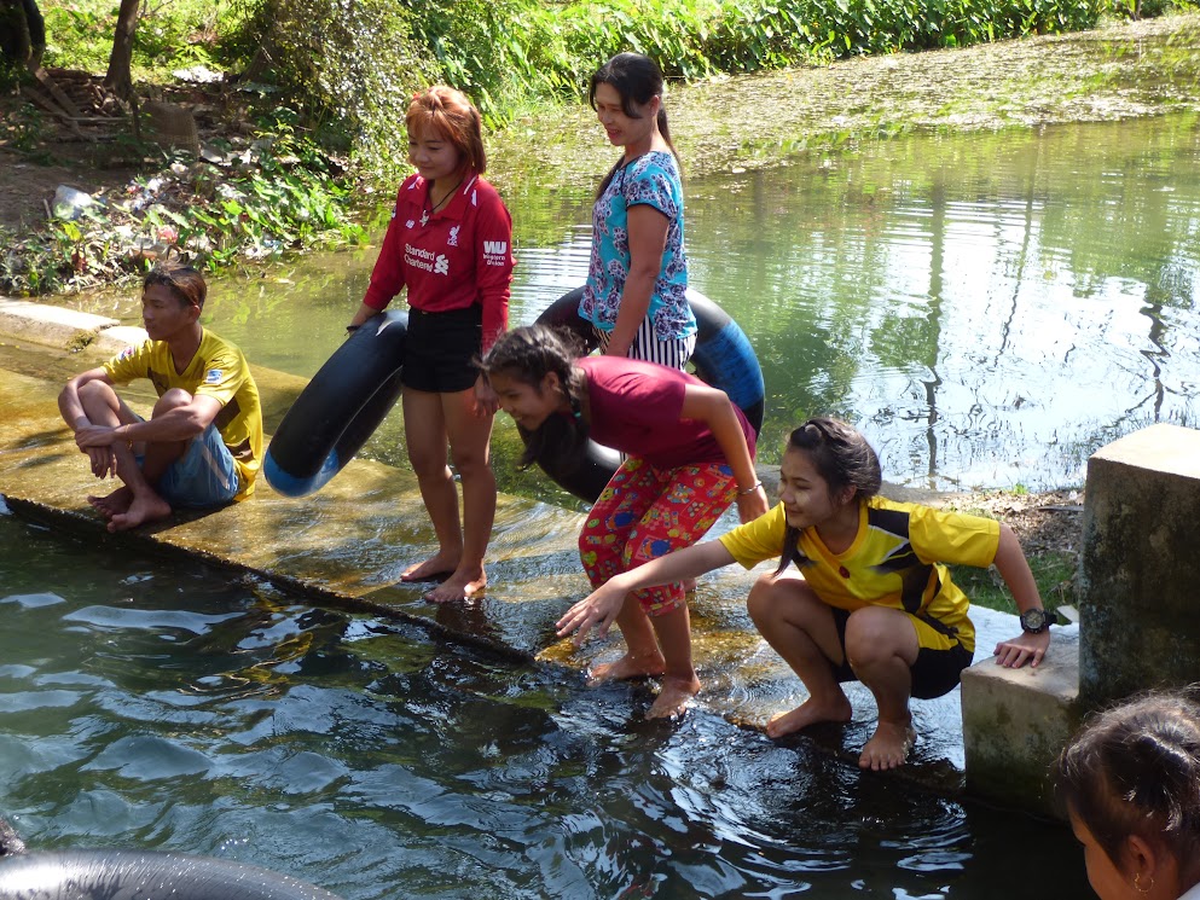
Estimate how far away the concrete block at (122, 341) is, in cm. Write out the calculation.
Opposite edges: (92, 347), (144, 330)
Real size ≈ 34.6 cm
Size in the image = √((144 − 92)² + (347 − 330)²) = 55 px
Focal length ≈ 1260 px
Depth = focal length × real size / size in the image = 1260 × 34.6 / 55 = 792.7 cm
